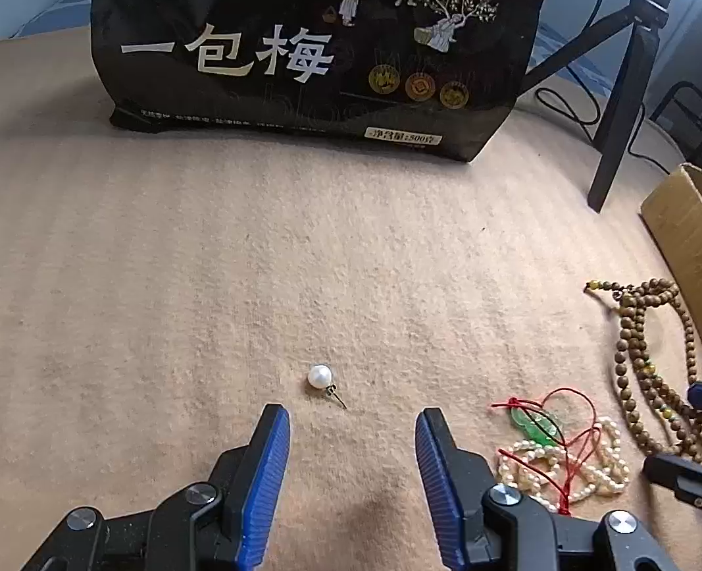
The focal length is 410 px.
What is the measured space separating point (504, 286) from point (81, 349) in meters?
0.191

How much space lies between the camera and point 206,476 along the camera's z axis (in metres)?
0.115

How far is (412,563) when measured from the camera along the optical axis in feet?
0.369

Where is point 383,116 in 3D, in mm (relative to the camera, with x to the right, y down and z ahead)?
(18, -94, 211)

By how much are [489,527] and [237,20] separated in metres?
0.223

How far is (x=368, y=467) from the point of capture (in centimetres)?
13.0

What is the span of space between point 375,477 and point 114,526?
89 millimetres

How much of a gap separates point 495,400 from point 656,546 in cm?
10.6

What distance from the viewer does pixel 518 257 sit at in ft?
0.679

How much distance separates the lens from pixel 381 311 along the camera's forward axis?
0.167m

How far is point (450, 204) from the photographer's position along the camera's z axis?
0.217 meters

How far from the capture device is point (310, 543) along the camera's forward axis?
0.110m

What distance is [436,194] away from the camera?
0.220 metres

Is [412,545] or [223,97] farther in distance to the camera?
[223,97]

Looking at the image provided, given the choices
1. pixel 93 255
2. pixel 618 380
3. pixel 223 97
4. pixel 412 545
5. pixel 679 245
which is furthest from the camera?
pixel 679 245

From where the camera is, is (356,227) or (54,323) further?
(356,227)

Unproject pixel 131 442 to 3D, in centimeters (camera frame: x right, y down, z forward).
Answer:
(-7.4, 5.2, 11.4)

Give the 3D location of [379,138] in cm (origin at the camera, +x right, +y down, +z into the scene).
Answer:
(1.6, -8.5, 22.3)

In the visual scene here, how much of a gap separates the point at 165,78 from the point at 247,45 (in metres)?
0.047

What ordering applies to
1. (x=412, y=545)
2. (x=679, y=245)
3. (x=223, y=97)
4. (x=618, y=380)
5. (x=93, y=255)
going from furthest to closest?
(x=679, y=245) → (x=223, y=97) → (x=618, y=380) → (x=93, y=255) → (x=412, y=545)

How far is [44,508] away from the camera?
9.1 cm

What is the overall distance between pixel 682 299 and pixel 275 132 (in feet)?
1.035

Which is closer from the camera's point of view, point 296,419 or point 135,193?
point 296,419
